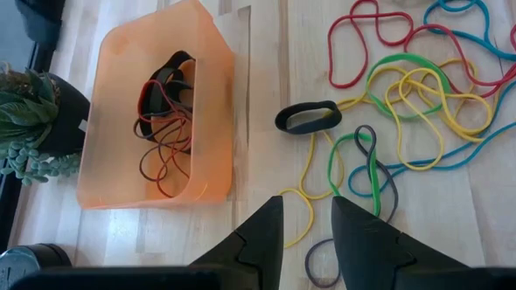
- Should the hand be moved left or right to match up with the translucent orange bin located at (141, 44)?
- Hmm, left.
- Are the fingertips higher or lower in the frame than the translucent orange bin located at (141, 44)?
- The fingertips are lower in the frame.
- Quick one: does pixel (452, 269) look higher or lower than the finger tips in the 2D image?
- In the 2D image, pixel (452, 269) appears lower than the finger tips.
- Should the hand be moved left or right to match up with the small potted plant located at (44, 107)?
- Hmm, left.
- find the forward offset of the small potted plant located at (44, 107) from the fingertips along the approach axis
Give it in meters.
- Roughly 0.194 m ahead of the tips.
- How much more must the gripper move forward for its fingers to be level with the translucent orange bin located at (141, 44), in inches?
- Around 9.0 in forward.
